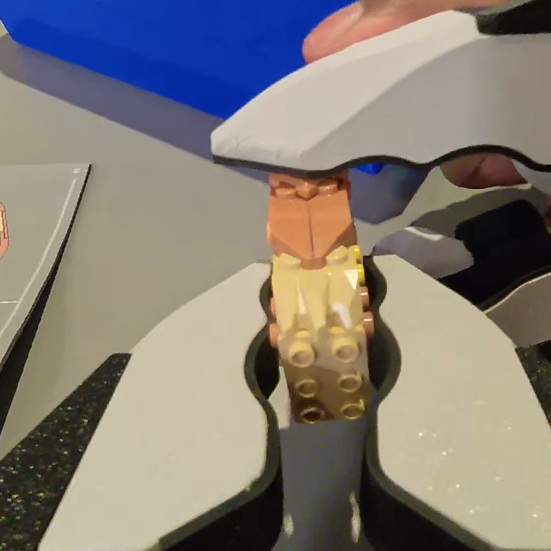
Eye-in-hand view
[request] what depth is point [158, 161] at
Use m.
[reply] 0.292
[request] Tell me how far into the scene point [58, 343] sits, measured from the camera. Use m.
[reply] 0.225
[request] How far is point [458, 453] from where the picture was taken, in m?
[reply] 0.072
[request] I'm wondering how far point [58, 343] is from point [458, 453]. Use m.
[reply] 0.190
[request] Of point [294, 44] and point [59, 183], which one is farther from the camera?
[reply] point [59, 183]
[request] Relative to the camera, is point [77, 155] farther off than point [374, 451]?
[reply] yes
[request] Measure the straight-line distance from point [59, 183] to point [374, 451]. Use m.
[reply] 0.252
